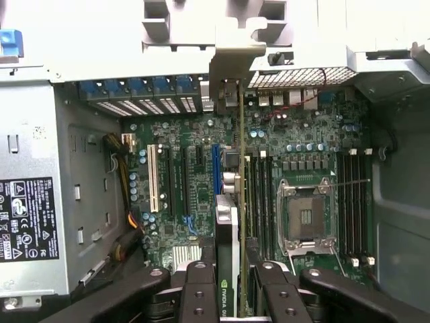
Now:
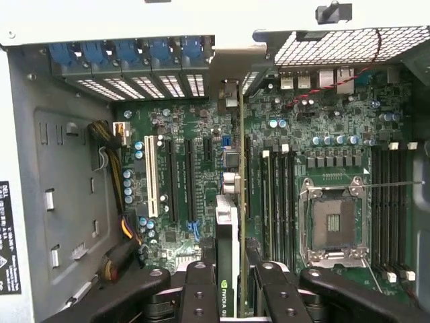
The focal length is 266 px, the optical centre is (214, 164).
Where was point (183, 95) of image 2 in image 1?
[178, 111]
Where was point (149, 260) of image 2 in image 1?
[151, 249]
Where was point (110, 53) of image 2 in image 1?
[123, 83]
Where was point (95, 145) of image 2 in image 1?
[107, 152]
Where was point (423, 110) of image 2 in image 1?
[377, 122]
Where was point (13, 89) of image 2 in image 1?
[56, 112]
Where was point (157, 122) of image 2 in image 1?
[158, 134]
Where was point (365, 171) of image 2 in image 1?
[331, 173]
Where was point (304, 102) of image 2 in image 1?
[278, 116]
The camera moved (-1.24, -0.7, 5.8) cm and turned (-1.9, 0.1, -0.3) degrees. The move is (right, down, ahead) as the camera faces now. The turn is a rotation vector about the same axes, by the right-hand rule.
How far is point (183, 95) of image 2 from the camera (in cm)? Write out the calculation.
Match in image 1: (178, 111)
Lens distortion: small
Without the rotation = (178, 111) rotated by (1.9, -0.1, 0.3) degrees = (178, 102)
Shift in y = 102 - 95 = 7 px, too small to triangulate
Depth ≈ 26.4 cm
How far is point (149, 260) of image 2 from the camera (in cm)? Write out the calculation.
Match in image 1: (151, 249)
Lens distortion: small
Without the rotation = (151, 249) rotated by (1.9, -0.1, 0.3) degrees = (151, 239)
Shift in y = 239 - 260 = -21 px
Pixels from centre = 239 - 164 = 75 px
Depth = (focal length * move down - pixels from centre * move ahead) / shift = (266 * (-0.7) - 75 * 5.8) / (-21) = (-186.2 - 435) / (-21) = -621.2 / (-21) = 29.6 cm
